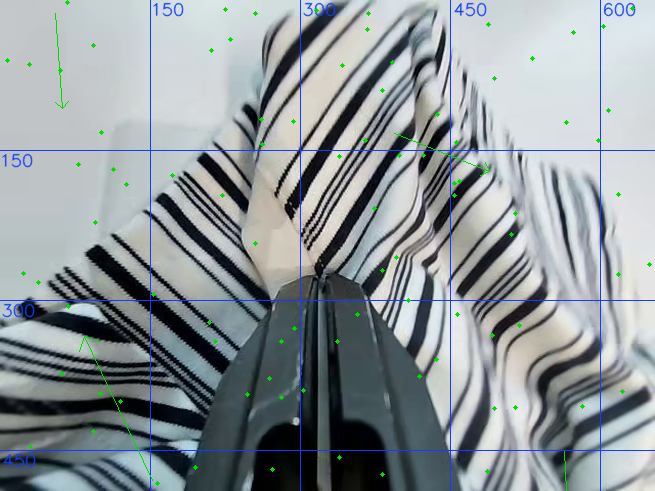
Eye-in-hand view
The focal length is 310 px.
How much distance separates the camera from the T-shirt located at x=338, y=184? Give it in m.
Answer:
0.102 m.
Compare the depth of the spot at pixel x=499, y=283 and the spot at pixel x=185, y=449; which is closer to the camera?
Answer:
The spot at pixel x=185, y=449.
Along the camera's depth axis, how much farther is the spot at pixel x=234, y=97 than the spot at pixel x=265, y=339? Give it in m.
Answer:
0.035 m.
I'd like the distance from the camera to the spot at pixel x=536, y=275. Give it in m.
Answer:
0.118 m.
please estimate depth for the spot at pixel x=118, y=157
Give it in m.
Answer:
0.094 m.
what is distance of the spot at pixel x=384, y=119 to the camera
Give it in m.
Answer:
0.106 m.
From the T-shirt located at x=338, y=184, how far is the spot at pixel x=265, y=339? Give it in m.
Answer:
0.057 m.
